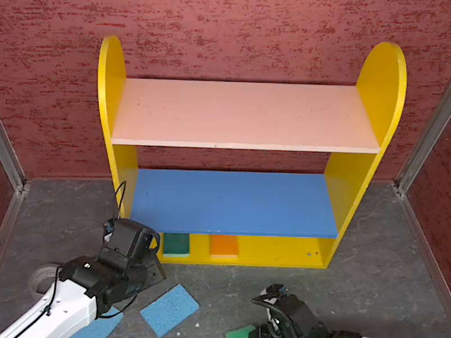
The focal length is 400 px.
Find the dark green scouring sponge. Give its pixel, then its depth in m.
(176, 245), 1.056 m
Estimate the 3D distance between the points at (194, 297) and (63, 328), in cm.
49.4
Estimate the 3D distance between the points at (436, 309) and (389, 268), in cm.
13.9
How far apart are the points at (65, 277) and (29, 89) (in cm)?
67.8
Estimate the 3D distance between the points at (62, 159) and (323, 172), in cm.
75.9
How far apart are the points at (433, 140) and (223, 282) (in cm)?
71.8
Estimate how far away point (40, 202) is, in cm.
118.6
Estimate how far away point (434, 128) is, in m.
1.101
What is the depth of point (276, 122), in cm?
78.1
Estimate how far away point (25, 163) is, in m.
1.228
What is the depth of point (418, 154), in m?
1.175
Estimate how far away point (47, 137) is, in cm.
115.3
